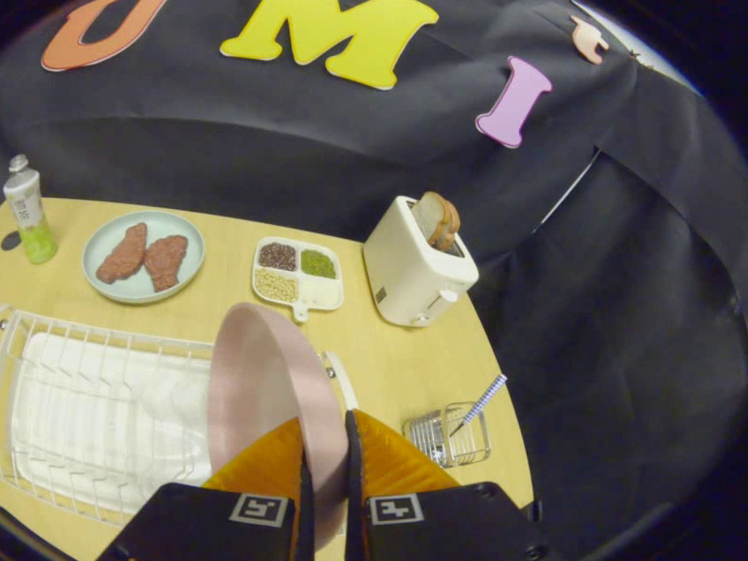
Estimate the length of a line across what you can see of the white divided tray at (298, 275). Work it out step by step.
Actual size ≈ 16.5 cm
Edge pixels: (251, 274), (342, 286)
Apparent size = √((342 - 251)² + (286 - 274)²) = 92 px
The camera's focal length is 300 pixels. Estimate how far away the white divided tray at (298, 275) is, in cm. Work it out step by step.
Distance from the camera = focal length × actual size / apparent size = 300 × 16.5 / 92 = 53.8 cm
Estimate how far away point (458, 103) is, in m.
0.480
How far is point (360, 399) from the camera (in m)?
0.427
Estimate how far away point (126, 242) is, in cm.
43.3
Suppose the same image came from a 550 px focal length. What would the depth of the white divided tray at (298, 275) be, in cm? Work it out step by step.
Distance from the camera = focal length × actual size / apparent size = 550 × 16.5 / 92 = 98.6 cm
